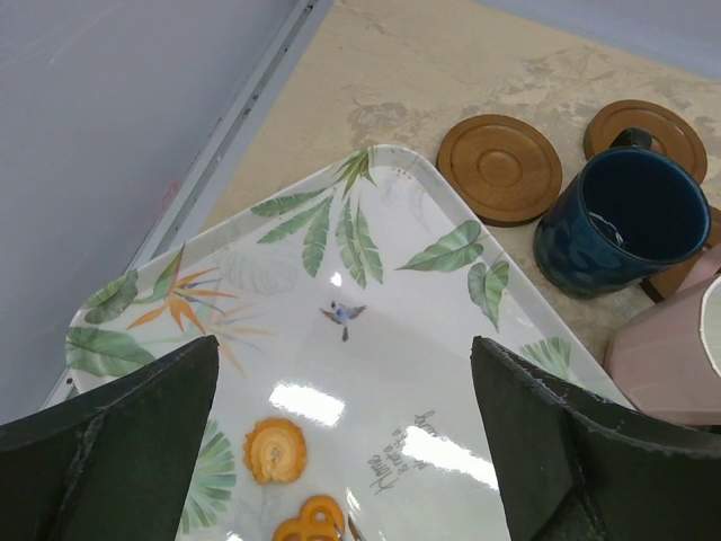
Considering only the image's vertical axis, the way the leaf-patterned tray at (344,293) lies from the orange pretzel-shaped biscuit at (319,517) is up.
To avoid the orange pretzel-shaped biscuit at (319,517), the gripper should sidestep right.
